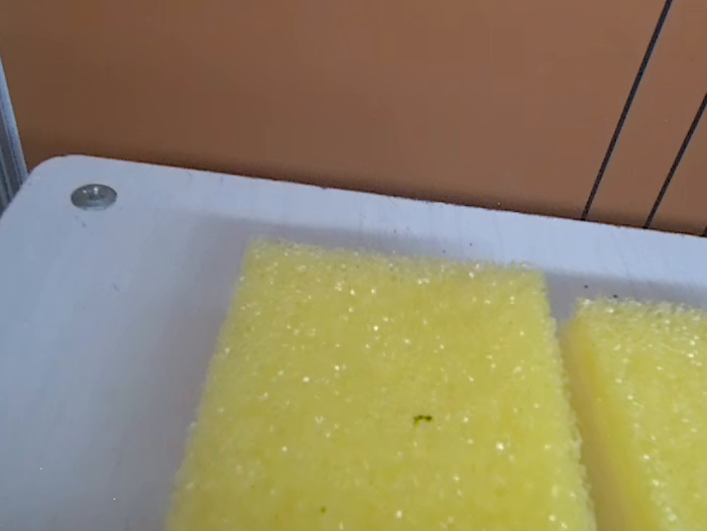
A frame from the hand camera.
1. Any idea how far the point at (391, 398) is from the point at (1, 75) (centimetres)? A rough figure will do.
Approximately 33 centimetres
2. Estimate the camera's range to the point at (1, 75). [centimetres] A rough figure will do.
Approximately 36 centimetres
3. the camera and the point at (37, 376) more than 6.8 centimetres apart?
Yes
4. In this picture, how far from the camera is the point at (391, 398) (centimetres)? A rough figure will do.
Approximately 12 centimetres
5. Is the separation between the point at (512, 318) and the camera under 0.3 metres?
Yes
